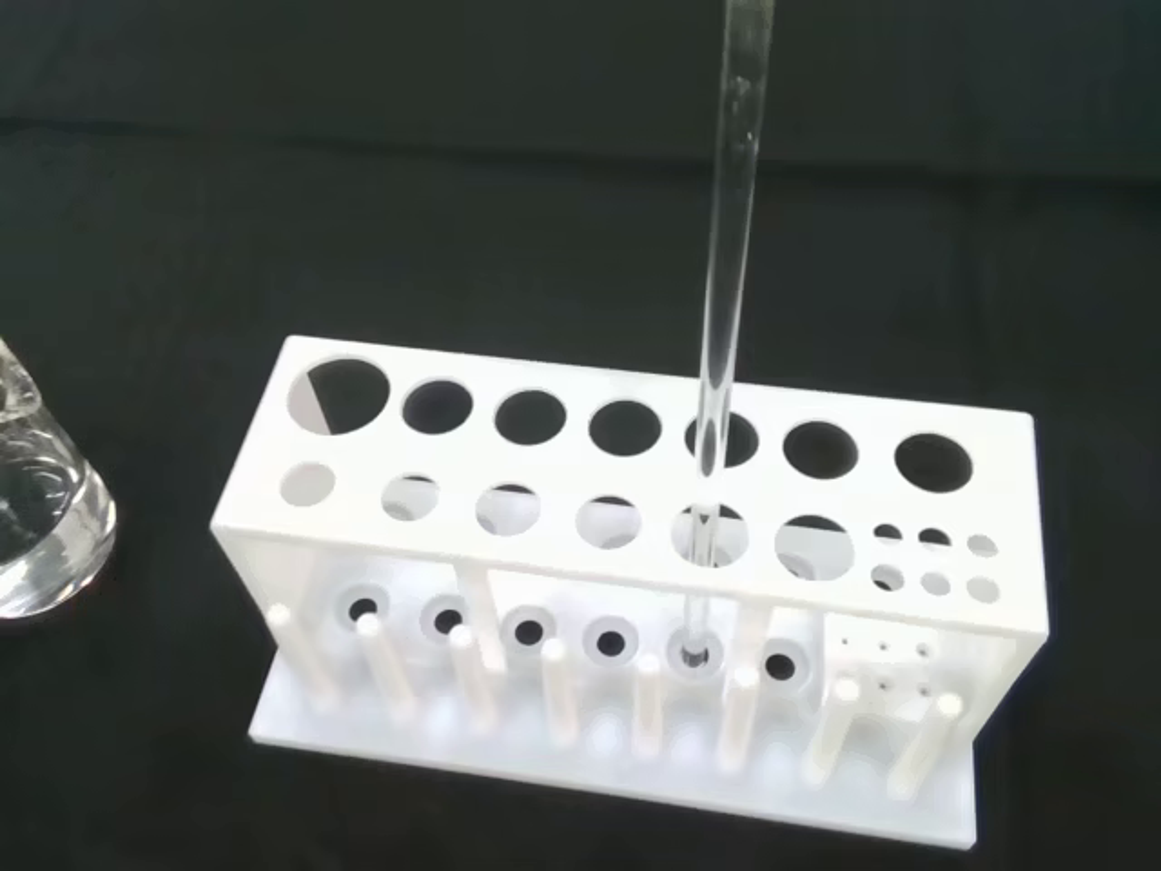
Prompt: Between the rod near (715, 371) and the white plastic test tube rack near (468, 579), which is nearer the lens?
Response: rod

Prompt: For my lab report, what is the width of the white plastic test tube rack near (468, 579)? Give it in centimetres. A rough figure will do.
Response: 13

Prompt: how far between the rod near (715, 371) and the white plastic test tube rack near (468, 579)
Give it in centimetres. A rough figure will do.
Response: 10

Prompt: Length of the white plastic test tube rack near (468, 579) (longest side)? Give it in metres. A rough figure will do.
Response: 0.23

